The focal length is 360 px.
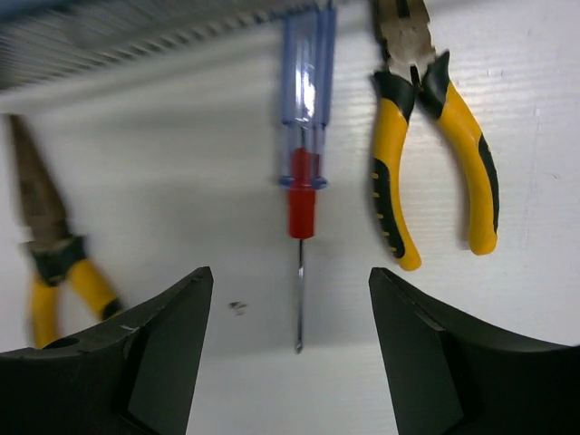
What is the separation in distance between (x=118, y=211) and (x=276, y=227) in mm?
85

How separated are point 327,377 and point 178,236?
11.8 centimetres

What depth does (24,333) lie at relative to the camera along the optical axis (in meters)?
0.209

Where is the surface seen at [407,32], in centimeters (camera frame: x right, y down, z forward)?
(4.9, -8.1, 15.2)

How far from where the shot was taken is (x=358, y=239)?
0.611ft

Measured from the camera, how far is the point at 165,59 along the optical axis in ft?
0.550

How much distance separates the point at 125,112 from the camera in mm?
175

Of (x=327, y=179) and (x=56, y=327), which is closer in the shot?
(x=327, y=179)

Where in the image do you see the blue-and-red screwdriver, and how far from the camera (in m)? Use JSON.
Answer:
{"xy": [301, 154], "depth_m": 0.165}

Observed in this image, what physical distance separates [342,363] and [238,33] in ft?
0.599

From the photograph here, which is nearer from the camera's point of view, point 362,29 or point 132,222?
point 362,29

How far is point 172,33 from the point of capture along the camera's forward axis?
165 millimetres

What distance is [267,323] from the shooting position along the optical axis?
20.1cm

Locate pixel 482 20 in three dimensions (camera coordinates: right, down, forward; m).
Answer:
(0.084, -0.089, 0.157)

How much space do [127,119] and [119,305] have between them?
10.2 cm

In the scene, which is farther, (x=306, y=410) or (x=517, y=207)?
(x=306, y=410)

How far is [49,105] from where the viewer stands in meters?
0.176

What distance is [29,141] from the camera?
0.582ft
